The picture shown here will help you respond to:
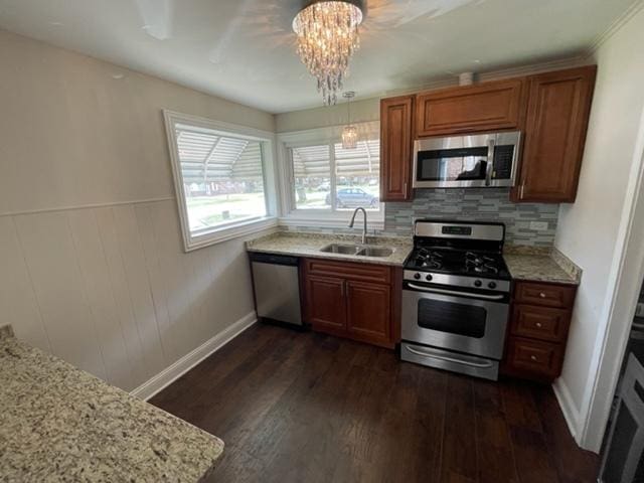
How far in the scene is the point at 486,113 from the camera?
2.17 metres

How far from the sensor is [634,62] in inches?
56.8

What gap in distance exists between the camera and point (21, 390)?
3.42 ft

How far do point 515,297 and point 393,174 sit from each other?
1.37 m

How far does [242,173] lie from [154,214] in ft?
4.19

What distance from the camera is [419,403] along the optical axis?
204cm

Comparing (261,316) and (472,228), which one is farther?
(261,316)

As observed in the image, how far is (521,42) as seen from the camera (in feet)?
5.89

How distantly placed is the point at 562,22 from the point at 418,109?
0.97 metres

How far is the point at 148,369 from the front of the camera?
2184mm

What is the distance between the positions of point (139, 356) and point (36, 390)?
1.16m

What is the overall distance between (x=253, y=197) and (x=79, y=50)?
1.94m

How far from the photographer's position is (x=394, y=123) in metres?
2.47

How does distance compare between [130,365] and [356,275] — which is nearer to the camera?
[130,365]

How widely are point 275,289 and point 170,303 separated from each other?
1030 millimetres

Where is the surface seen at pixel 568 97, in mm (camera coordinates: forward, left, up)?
(1935, -1682, 987)

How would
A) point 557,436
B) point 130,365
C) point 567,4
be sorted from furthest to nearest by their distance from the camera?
point 130,365 → point 557,436 → point 567,4

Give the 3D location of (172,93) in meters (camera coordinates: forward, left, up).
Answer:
(2.23, 1.18, 1.17)

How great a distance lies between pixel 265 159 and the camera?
3.49 m

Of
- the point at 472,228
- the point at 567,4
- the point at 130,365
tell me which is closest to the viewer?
the point at 567,4

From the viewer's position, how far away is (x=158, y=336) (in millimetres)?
2242

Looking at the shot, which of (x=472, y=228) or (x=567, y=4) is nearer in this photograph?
(x=567, y=4)

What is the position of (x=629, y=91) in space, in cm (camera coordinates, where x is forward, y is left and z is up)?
(147, -159, 78)
